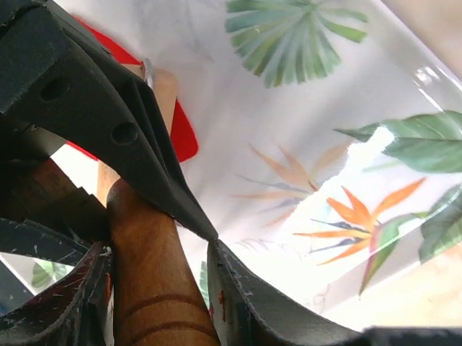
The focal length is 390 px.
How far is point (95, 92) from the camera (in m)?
0.100
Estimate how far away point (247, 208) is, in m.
0.247
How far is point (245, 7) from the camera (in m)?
0.209
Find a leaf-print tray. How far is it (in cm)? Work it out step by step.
Pixel: (348, 169)
Opposite edges: (199, 148), (392, 14)
Span in the image = sqrt((392 - 199)^2 + (148 - 14)^2) = 235 px
Real span: about 12.3 cm
Distance from the camera = focal length * real span / span in the image = 390 * 12.3 / 235 = 20.4 cm
